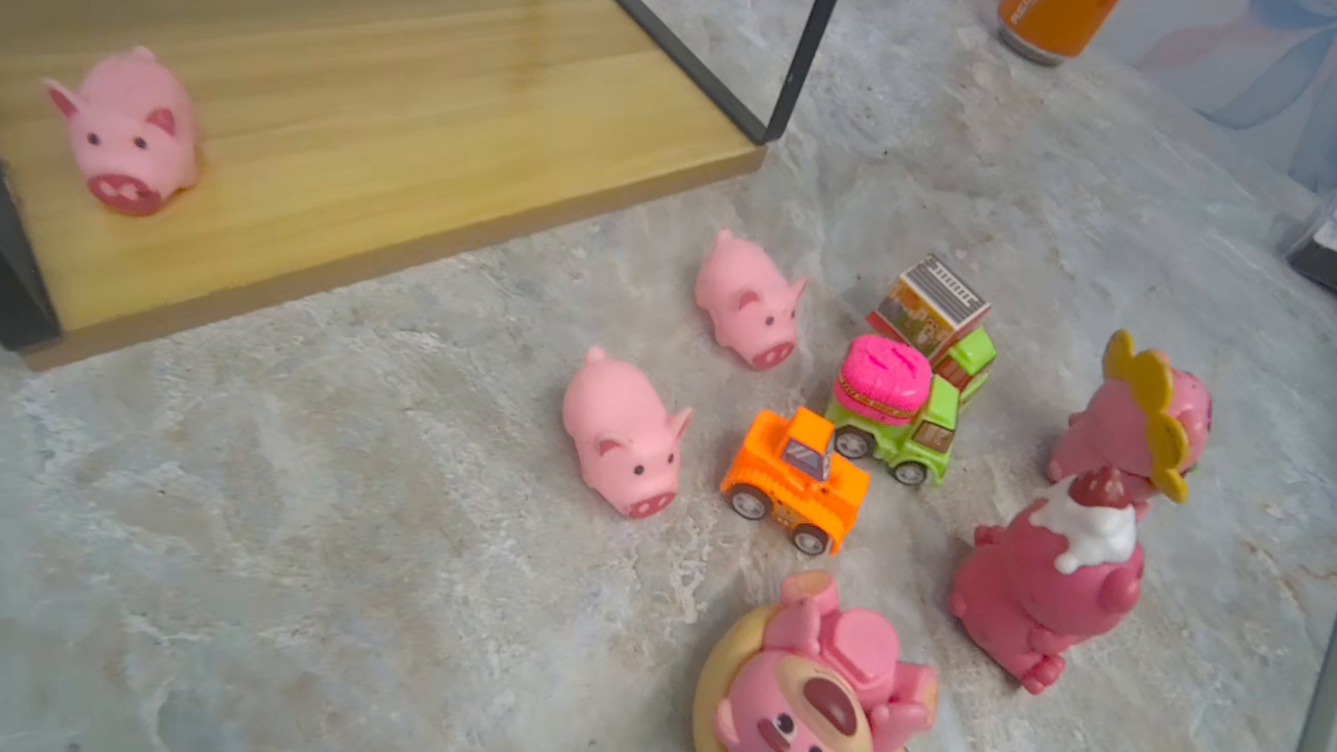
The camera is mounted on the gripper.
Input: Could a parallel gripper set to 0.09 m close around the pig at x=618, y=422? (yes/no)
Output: Yes.
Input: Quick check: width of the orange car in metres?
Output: Somewhere near 0.041 m.
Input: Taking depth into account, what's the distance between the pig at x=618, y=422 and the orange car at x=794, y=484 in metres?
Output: Close to 0.058 m.
